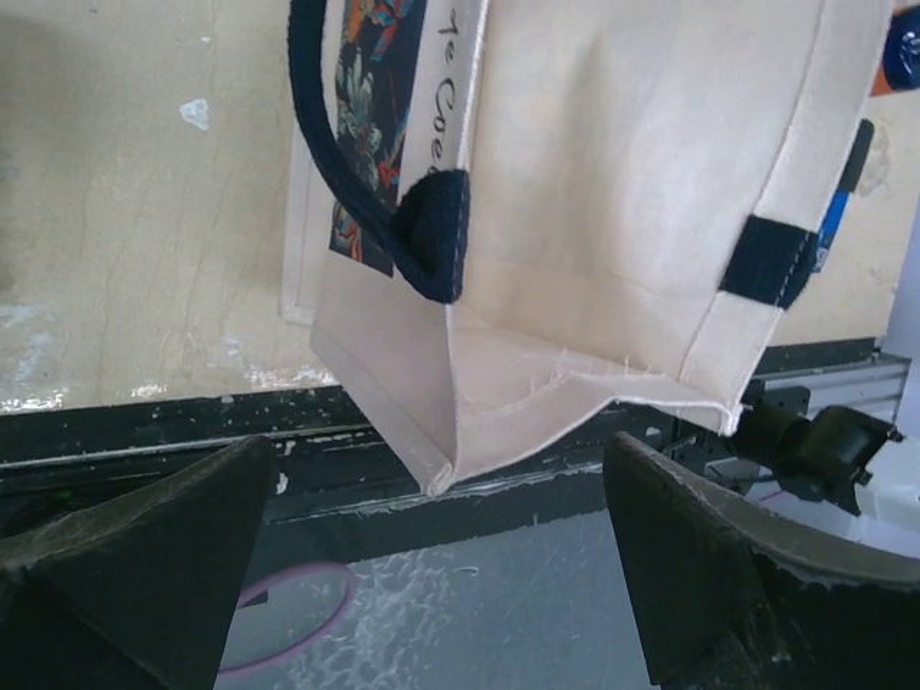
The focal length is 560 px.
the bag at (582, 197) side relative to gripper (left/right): Right.
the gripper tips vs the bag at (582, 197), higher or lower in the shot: Lower.
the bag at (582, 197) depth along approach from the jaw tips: 20.3 cm.
